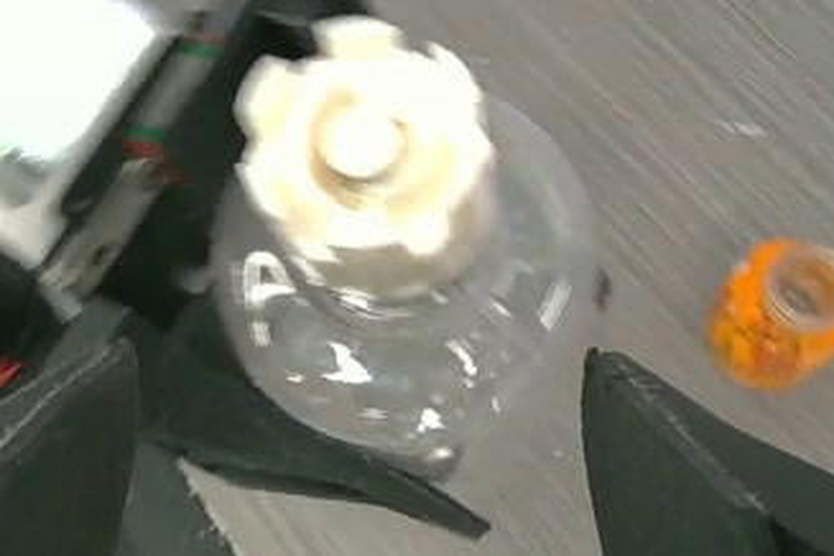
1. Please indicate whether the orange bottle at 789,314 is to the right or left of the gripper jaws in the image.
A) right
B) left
A
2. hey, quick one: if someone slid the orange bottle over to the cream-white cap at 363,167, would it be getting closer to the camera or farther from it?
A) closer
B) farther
A
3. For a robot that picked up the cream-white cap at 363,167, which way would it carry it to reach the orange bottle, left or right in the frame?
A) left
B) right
B
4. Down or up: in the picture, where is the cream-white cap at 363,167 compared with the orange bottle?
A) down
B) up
B
